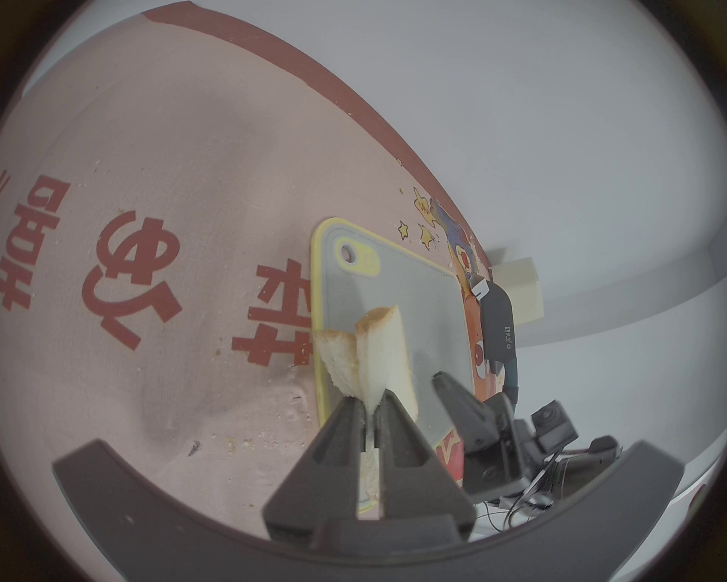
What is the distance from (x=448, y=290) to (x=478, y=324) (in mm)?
152

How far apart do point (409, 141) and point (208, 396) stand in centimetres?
43.8

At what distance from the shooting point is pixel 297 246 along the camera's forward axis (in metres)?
0.109

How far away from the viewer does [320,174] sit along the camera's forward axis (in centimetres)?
13.7

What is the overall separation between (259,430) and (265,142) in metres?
0.166

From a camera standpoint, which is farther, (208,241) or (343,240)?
(343,240)

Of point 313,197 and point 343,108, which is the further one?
point 343,108

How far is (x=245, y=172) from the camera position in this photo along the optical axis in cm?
9.4

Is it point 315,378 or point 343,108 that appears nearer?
point 315,378

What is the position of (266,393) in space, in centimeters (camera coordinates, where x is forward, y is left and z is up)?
(7.8, 4.3, -4.7)

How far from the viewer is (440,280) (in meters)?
0.243

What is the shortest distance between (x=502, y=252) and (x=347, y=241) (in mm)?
758

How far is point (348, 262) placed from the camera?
13.2cm

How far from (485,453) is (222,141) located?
28.0cm

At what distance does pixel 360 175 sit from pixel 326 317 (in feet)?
0.473

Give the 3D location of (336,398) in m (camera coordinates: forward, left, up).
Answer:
(0.100, 0.014, -0.059)

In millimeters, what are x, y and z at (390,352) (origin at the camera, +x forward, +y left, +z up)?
(86, -13, -28)

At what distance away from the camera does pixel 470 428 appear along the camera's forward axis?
0.388 feet

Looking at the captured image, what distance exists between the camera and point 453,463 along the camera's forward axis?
0.585ft

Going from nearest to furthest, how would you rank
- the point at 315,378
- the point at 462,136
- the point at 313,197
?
the point at 315,378 < the point at 313,197 < the point at 462,136

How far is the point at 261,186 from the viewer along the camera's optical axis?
10.0 centimetres

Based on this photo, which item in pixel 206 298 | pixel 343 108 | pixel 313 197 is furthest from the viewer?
pixel 343 108

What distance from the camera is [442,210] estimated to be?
353mm
